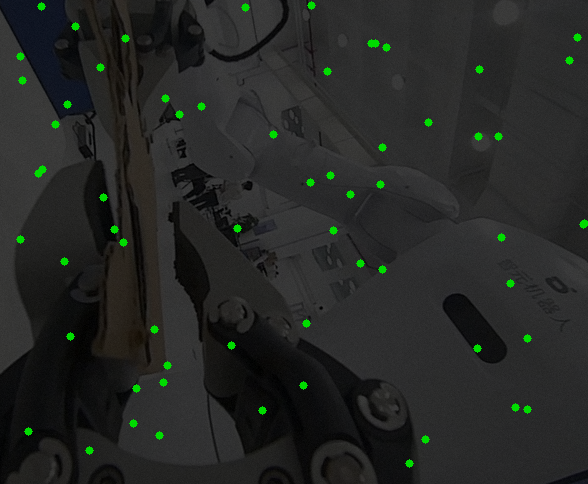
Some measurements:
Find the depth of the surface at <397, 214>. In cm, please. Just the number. 59
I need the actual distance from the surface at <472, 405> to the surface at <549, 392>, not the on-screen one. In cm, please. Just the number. 6
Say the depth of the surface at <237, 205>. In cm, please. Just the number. 745
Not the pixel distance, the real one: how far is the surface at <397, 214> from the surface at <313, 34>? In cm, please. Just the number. 880
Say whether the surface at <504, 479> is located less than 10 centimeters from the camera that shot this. no
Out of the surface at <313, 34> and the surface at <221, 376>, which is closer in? surface at <221, 376>
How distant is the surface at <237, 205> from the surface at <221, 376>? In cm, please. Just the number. 746
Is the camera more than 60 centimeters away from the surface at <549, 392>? no
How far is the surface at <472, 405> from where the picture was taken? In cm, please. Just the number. 38
